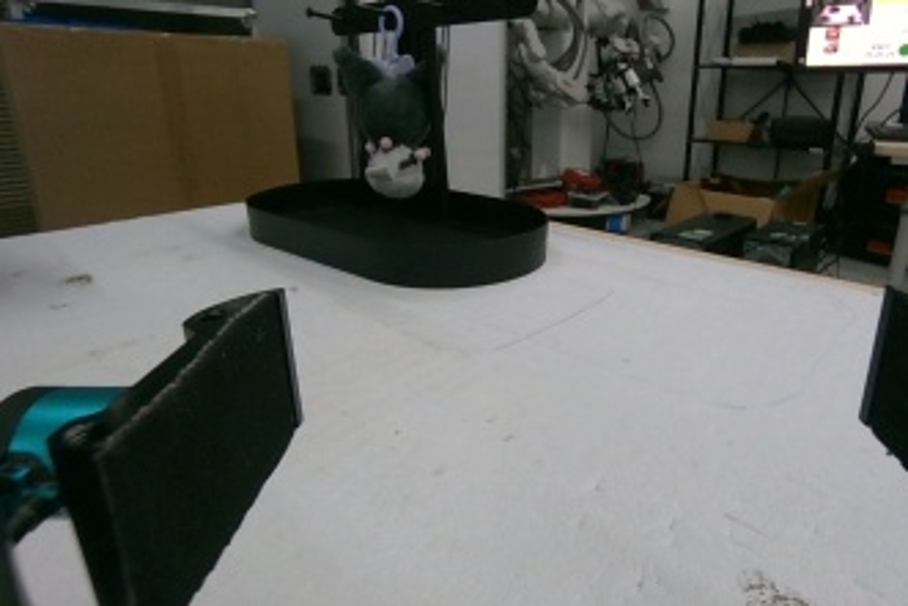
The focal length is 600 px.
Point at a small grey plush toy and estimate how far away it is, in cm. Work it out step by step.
Location: (393, 116)
Opposite edges: (380, 65), (393, 196)
Size in pixels = √((393 − 380)² + (196 − 65)²) = 132 px
Actual size ≈ 10.9 cm
Depth = focal length × actual size / size in pixels = 600 × 10.9 / 132 = 49.5 cm
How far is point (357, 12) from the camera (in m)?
0.53
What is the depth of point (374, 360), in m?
0.30
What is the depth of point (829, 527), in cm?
18.8
